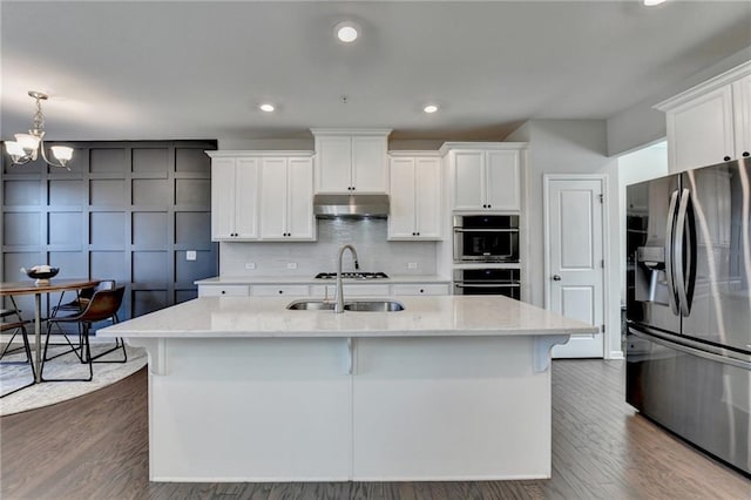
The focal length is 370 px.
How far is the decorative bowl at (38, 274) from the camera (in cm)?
373.4
